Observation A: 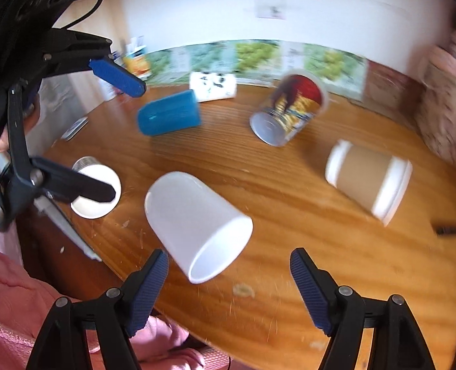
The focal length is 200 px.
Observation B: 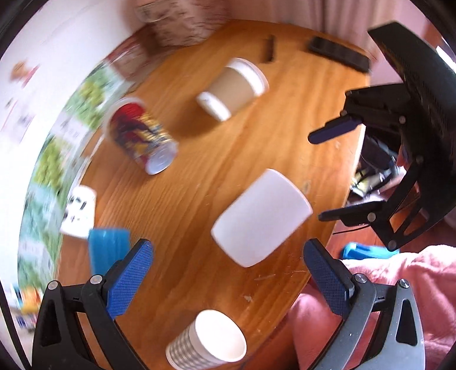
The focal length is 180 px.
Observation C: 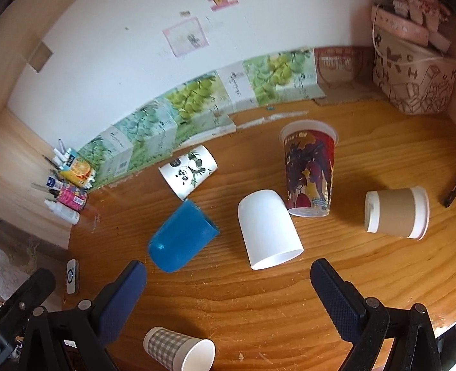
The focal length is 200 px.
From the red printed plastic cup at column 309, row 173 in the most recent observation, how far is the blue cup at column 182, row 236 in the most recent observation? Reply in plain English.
Roughly 182mm in a straight line.
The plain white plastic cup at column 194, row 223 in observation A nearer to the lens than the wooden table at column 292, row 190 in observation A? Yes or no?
Yes.
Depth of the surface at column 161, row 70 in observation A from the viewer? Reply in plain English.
I'd say 628mm.
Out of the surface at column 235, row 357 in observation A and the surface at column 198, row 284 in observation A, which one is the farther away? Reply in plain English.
That would be the surface at column 198, row 284 in observation A.
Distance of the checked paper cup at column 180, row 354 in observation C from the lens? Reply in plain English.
158mm.
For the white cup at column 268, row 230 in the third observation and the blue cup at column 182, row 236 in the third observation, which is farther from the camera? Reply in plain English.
Probably the blue cup.
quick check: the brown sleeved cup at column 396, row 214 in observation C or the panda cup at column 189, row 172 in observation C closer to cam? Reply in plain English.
The nearer one is the brown sleeved cup.
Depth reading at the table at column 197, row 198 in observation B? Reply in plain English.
It's 234mm away.
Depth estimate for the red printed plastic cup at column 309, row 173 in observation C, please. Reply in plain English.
That's 220mm.
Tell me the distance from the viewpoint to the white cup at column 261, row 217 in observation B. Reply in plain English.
Somewhere near 162mm.
